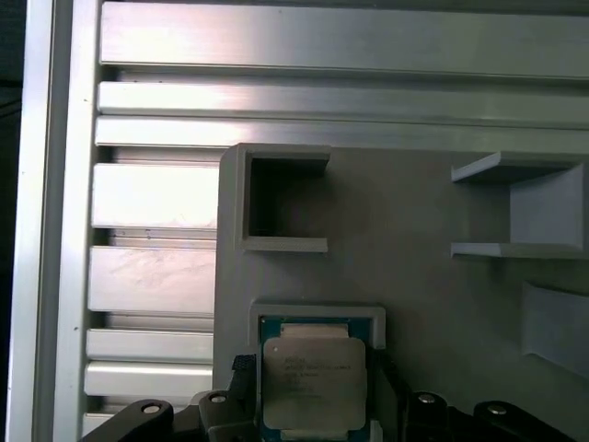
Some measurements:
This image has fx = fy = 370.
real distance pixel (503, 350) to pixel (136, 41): 23 centimeters
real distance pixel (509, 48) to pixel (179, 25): 16 centimeters
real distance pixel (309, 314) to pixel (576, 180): 11 centimeters
